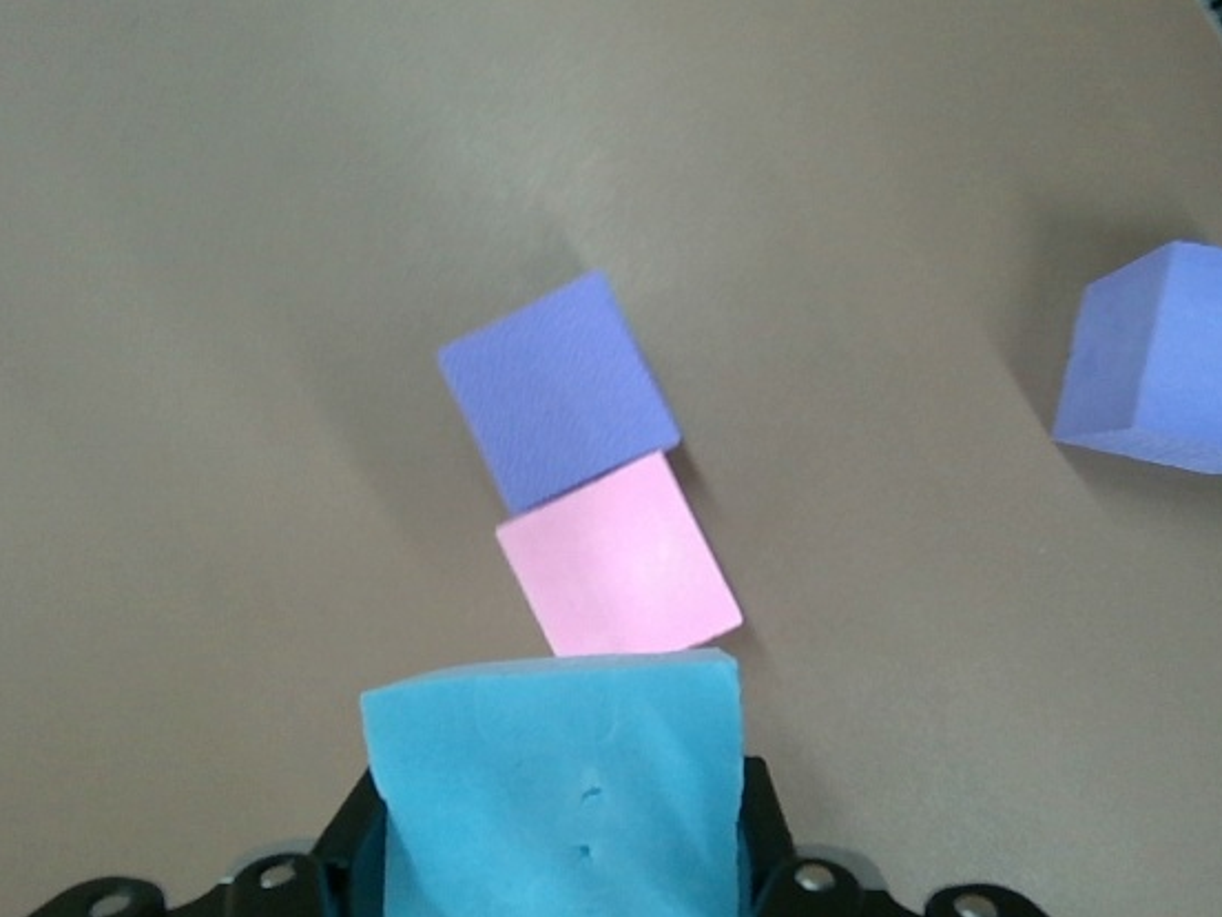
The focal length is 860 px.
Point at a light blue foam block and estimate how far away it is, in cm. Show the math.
Position in the image: (563, 794)
Edge pixels: (387, 850), (735, 835)
Apparent span = sqrt((735 - 387)^2 + (850 - 835)^2) = 348 px
Actual span: about 5.5 cm
Depth = focal length * actual span / apparent span = 860 * 5.5 / 348 = 13.6 cm
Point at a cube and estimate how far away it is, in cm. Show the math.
Position in the image: (618, 572)
Edge pixels: (537, 615), (702, 535)
Apparent span = sqrt((702 - 537)^2 + (615 - 535)^2) = 183 px
Actual span: about 5.9 cm
Depth = focal length * actual span / apparent span = 860 * 5.9 / 183 = 27.7 cm
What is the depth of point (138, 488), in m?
0.349
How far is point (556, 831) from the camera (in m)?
0.134
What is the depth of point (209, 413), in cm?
34.6
